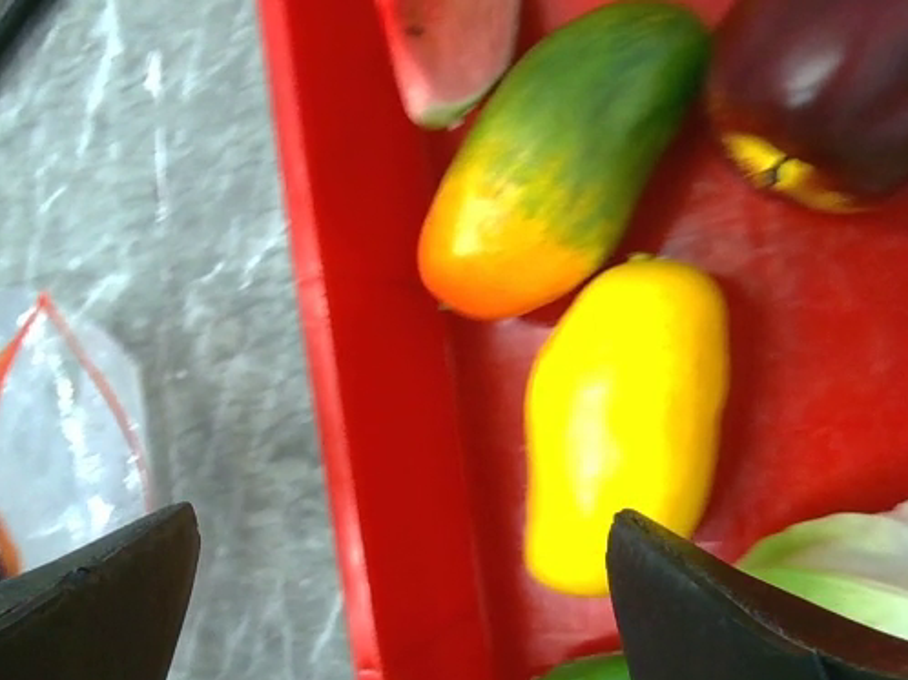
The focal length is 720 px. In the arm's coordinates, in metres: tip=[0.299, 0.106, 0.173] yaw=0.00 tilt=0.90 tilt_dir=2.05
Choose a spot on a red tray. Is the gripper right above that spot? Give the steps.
Red tray: pixel (859, 310)
Going straight down, the gripper lands at: (567, 460)
Offset right in the picture ≈ 0.082 m
Offset up in the picture ≈ 0.049 m
Picture right, in the arm's axes = (cos(yaw), sin(yaw)) = (cos(0.00), sin(0.00)) = (1.000, 0.000)
Picture up, in the arm's axes = (-sin(yaw), cos(yaw)) = (0.000, 1.000)
Move = offset right × picture right + offset up × picture up = 0.082 × (1.000, 0.000) + 0.049 × (0.000, 1.000) = (0.082, 0.049) m
Target = tip + move = (0.299, 0.106) + (0.082, 0.049) = (0.381, 0.155) m
Distance to move = √(0.082² + 0.049²) = 0.096 m
Lined up (within 0.02 m)? 0.096 ≥ 0.02, so no
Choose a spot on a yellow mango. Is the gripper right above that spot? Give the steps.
Yellow mango: pixel (629, 374)
Going straight down, the gripper lands at: (567, 460)
Offset right in the picture ≈ 0.021 m
Offset up in the picture ≈ 0.028 m
Picture right, in the arm's axes = (cos(yaw), sin(yaw)) = (cos(0.00), sin(0.00)) = (1.000, 0.000)
Picture up, in the arm's axes = (-sin(yaw), cos(yaw)) = (0.000, 1.000)
Move = offset right × picture right + offset up × picture up = 0.021 × (1.000, 0.000) + 0.028 × (0.000, 1.000) = (0.021, 0.028) m
Target = tip + move = (0.299, 0.106) + (0.021, 0.028) = (0.320, 0.134) m
Distance to move = √(0.021² + 0.028²) = 0.035 m
Lined up (within 0.02 m)? 0.035 ≥ 0.02, so no
